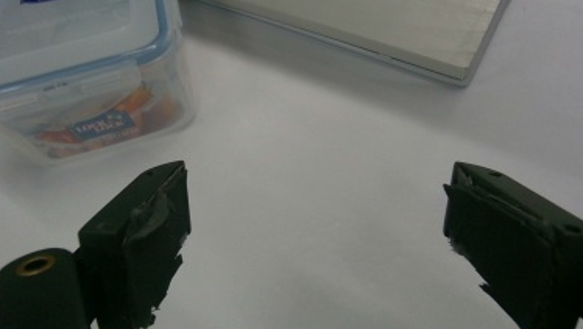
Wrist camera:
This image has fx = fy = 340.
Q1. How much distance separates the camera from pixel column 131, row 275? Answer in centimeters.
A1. approx. 6.6 centimeters

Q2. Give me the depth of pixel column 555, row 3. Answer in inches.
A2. approx. 10.4 inches

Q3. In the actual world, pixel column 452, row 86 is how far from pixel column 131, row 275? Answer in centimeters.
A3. approx. 22.8 centimeters

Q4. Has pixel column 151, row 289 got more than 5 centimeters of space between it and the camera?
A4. yes

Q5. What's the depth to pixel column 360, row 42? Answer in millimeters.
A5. approx. 246 millimeters

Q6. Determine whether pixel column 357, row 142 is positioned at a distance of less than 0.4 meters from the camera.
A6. yes

